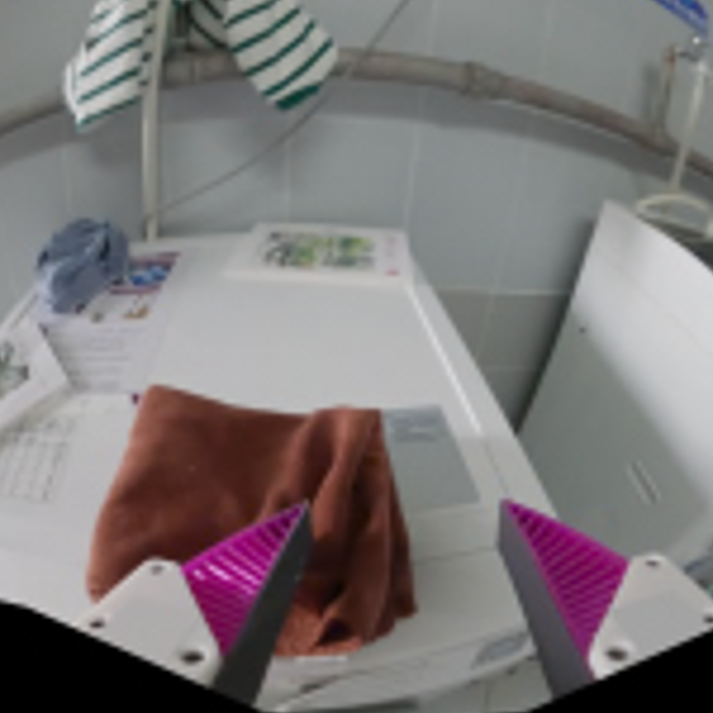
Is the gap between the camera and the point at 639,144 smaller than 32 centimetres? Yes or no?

no

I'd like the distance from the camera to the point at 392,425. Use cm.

32 centimetres

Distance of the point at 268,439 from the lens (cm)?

27 centimetres

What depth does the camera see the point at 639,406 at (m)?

0.52 metres

